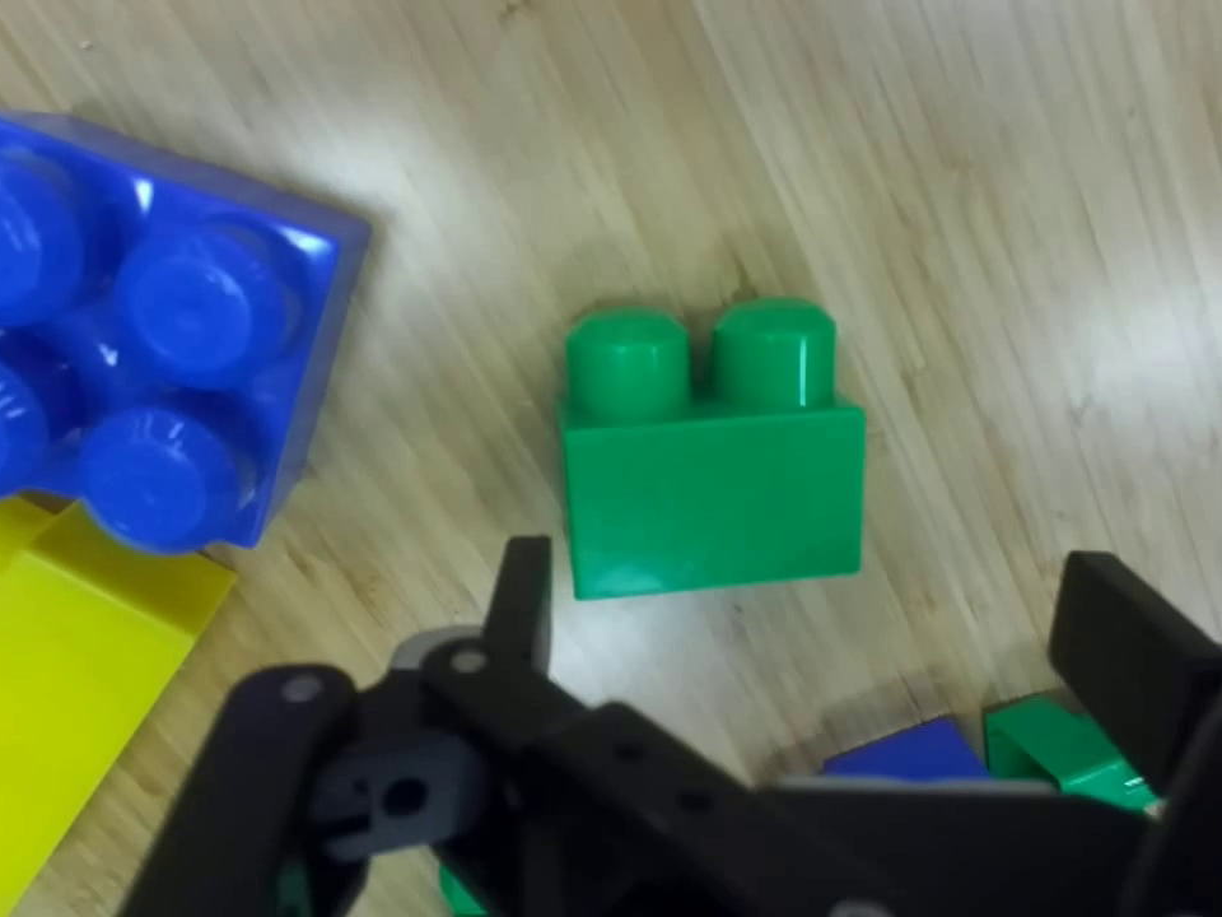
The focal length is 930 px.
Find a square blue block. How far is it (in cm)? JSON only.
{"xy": [102, 326], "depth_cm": 15.7}
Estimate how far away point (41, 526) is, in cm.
19.2
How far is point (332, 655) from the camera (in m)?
0.227
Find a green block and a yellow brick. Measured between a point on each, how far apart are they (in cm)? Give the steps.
Green block: pixel (713, 498), depth ~ 19.1 cm
Yellow brick: pixel (7, 713), depth ~ 18.8 cm
Gap in the image plane ~ 14.9 cm
Depth gap = 19.1 - 18.8 = 0.3 cm
Distance = sqrt(gap in the image plane**2 + depth gap**2) = sqrt(14.9**2 + 0.3**2) = 14.9 cm
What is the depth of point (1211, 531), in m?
0.245
